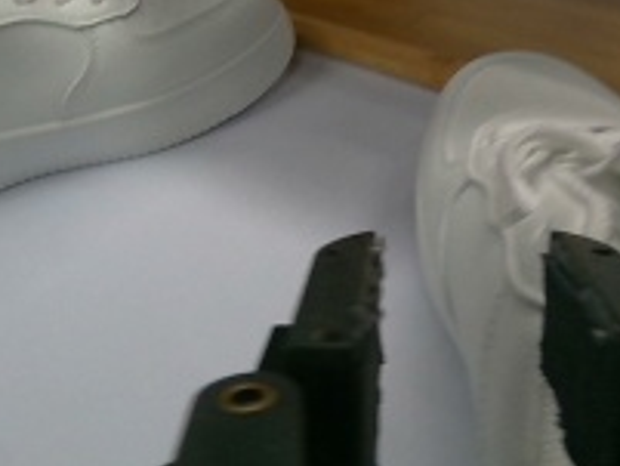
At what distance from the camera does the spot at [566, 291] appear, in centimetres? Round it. approx. 8 centimetres
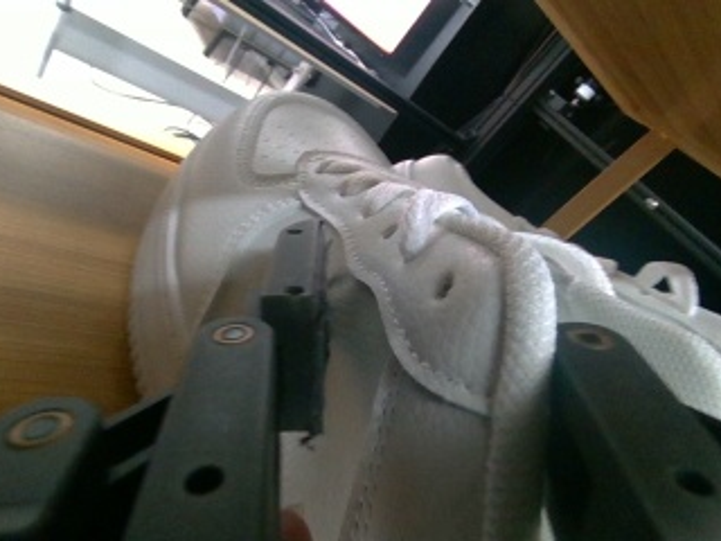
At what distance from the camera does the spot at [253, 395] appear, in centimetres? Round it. approx. 6 centimetres
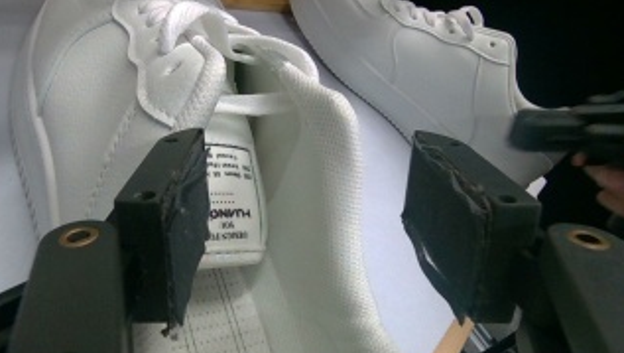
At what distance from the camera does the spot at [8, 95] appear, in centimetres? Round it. approx. 18 centimetres
